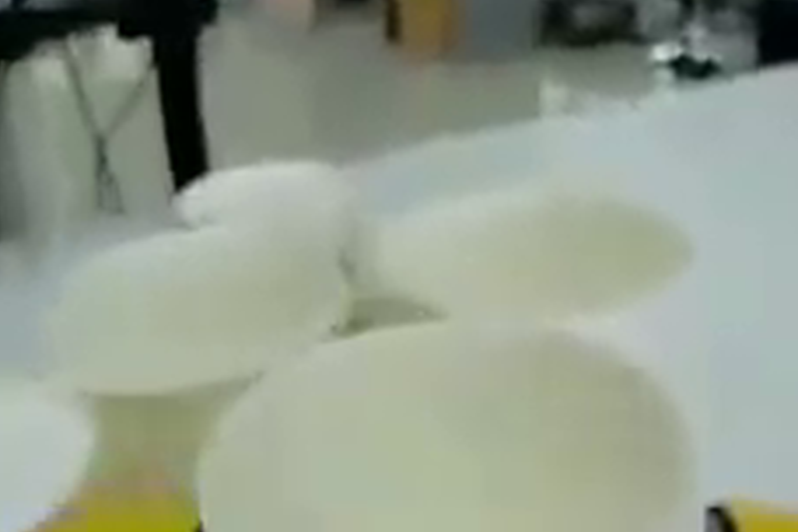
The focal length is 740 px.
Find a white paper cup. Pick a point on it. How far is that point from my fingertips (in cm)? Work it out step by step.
Where the fingertips would meet: at (521, 484), depth ≈ 12.8 cm
White paper cup: at (537, 250), depth ≈ 18.0 cm
Ahead = object depth - fingertip depth = 18.0 - 12.8 = 5.2 cm
Right of the fingertips ≈ 0.8 cm
Down from the fingertips ≈ -3.9 cm
Distance = sqrt(ahead^2 + right^2 + down^2) = sqrt(5.2^2 + 0.8^2 + (-3.9)^2) = 6.5 cm
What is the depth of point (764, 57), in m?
4.078
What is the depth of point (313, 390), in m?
0.107
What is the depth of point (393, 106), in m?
4.036
